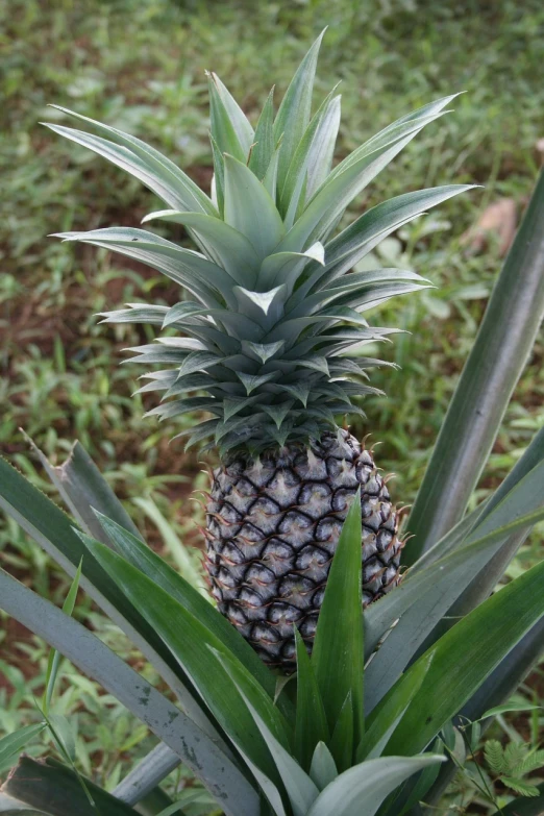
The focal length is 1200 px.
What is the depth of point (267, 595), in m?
0.74
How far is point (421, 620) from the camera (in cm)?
65.8
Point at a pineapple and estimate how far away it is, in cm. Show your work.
Pixel: (273, 345)
Opposite edges: (289, 668), (315, 43)
Size in the image = sqrt((315 - 289)^2 + (668 - 43)^2) = 626 px
Real size ≈ 37.5 cm
Depth = focal length * real size / size in the image = 1200 * 37.5 / 626 = 71.9 cm
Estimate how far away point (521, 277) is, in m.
0.80
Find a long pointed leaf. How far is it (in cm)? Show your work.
Pixel: (343, 627)
Opposite edges: (355, 742), (357, 492)
Size in the image = sqrt((357 - 355)^2 + (742 - 492)^2) = 250 px
Real size ≈ 13.6 cm
Depth = focal length * real size / size in the image = 1200 * 13.6 / 250 = 65.3 cm
